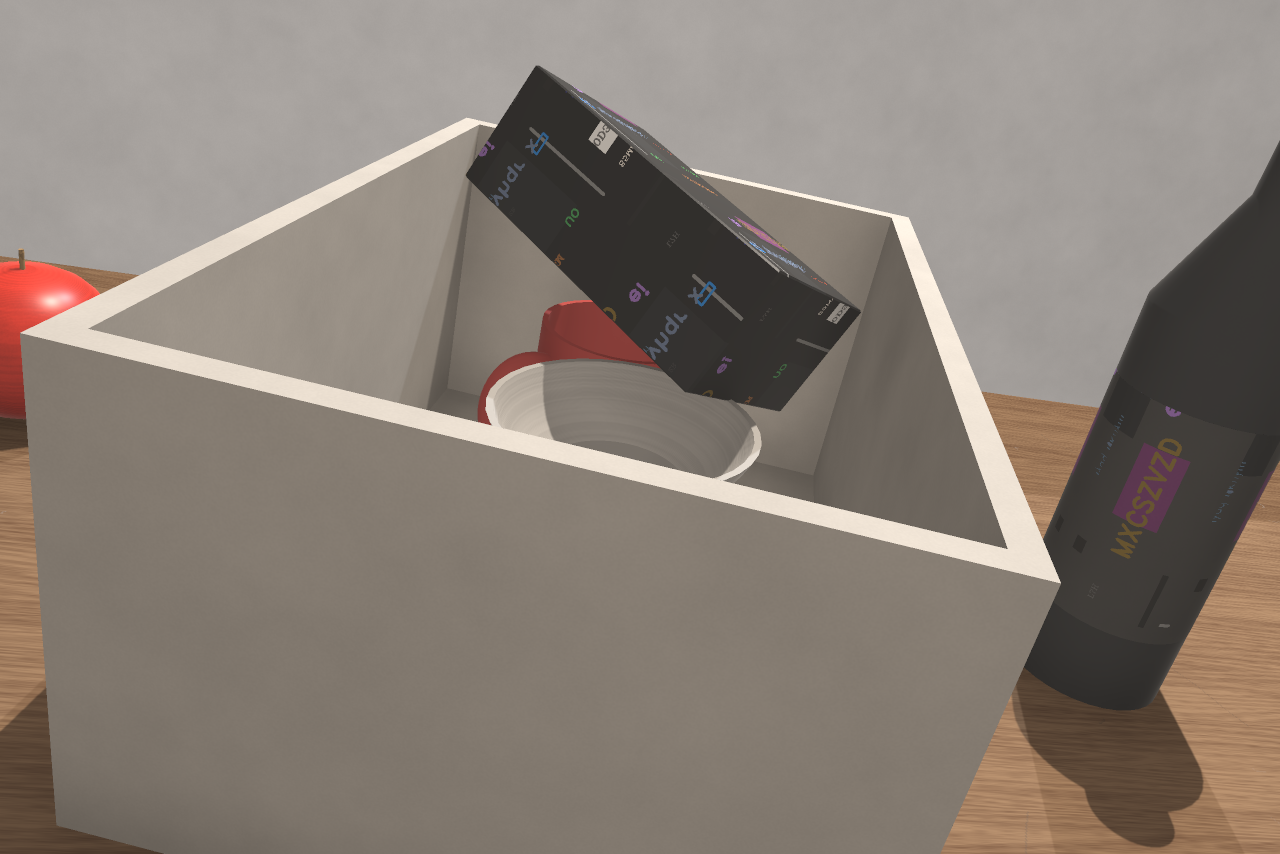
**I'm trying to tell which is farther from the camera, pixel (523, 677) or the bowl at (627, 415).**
the bowl at (627, 415)

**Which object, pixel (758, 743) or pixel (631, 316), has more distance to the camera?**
pixel (631, 316)

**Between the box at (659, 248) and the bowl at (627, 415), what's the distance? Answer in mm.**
80mm

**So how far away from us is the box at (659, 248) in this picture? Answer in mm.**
434mm

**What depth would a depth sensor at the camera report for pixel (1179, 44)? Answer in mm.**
823mm

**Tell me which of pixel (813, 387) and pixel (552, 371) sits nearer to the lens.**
pixel (552, 371)

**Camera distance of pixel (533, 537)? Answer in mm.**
259mm

